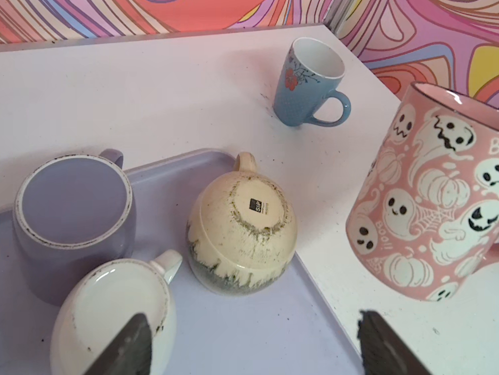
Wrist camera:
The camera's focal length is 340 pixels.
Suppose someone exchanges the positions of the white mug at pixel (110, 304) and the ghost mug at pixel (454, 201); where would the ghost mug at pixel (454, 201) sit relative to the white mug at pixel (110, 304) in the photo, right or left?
left
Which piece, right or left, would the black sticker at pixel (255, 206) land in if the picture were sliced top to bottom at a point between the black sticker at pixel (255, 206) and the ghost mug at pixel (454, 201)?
left
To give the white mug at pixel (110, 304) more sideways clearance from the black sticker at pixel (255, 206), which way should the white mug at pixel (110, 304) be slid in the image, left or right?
left
